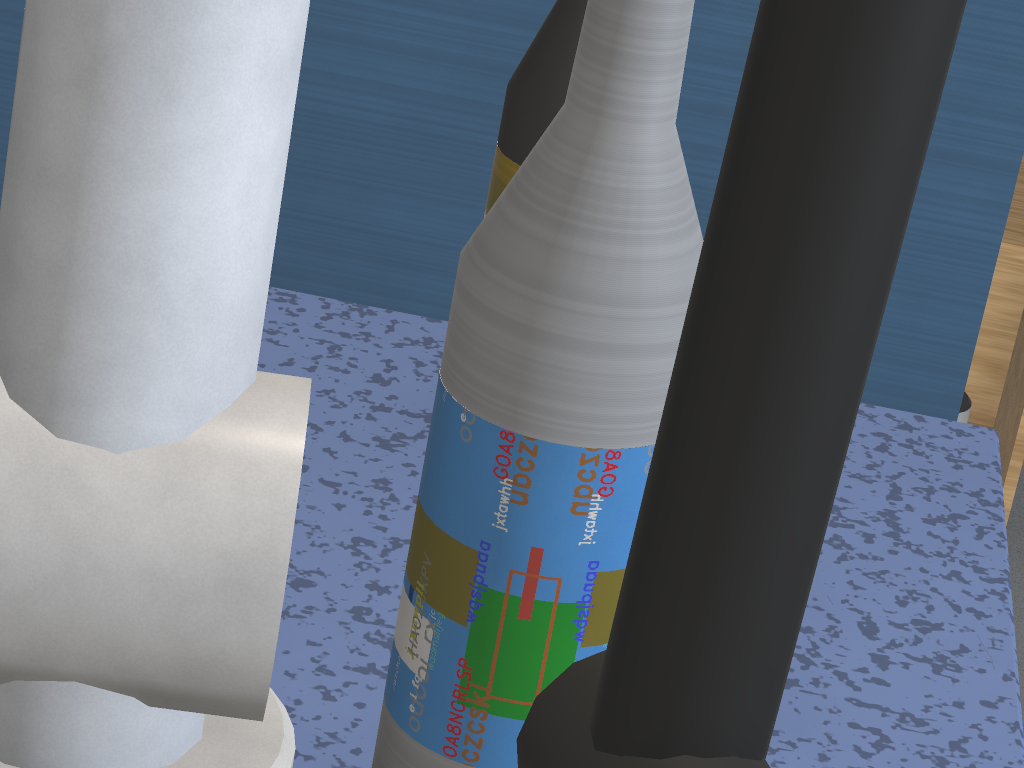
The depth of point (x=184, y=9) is 840 millimeters.
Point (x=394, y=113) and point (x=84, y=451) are 705 millimeters apart.
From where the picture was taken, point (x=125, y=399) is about 867 millimeters away.
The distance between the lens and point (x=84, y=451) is 870 millimeters.
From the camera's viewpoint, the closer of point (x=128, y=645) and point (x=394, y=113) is point (x=128, y=645).
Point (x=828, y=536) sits 1212 millimeters from the camera.
